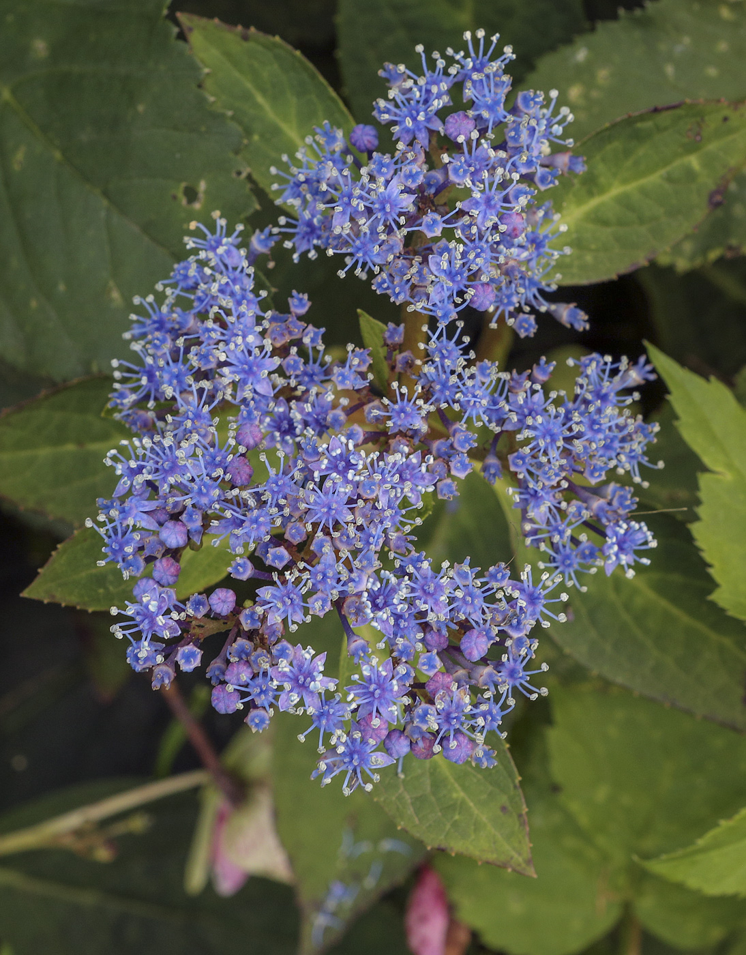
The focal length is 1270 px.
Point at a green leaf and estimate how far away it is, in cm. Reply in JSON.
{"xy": [107, 580], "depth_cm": 21.8}
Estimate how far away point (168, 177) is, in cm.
25.2
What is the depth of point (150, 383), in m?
0.221
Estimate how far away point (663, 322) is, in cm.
31.6
